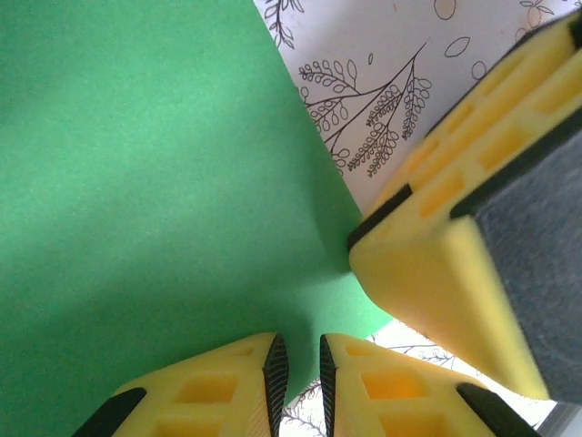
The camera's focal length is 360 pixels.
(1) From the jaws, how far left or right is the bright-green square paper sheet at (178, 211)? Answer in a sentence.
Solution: The left/right gap between the gripper fingers and the bright-green square paper sheet at (178, 211) measures 1.1 in left.
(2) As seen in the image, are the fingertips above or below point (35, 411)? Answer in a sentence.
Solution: The fingertips appear above point (35, 411) in the image.
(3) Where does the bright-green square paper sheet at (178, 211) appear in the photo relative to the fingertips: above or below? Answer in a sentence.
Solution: The bright-green square paper sheet at (178, 211) appears above the fingertips in the photo.
